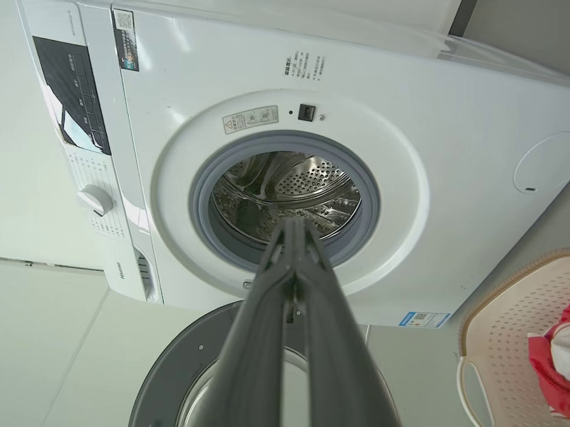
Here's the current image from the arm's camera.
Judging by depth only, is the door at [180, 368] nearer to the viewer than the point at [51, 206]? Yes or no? Yes.
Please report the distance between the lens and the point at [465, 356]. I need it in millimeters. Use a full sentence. The point at [465, 356] appears at a camera distance of 497mm.
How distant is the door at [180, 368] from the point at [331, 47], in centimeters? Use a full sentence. The segment joining the point at [331, 47] and the door at [180, 368] has a length of 59cm.
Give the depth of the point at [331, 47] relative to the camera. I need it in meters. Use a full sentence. The estimated depth of the point at [331, 47] from the camera is 0.34m.
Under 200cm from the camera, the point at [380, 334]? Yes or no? Yes.
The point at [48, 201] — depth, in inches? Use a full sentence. The camera sees the point at [48, 201] at a depth of 49in.
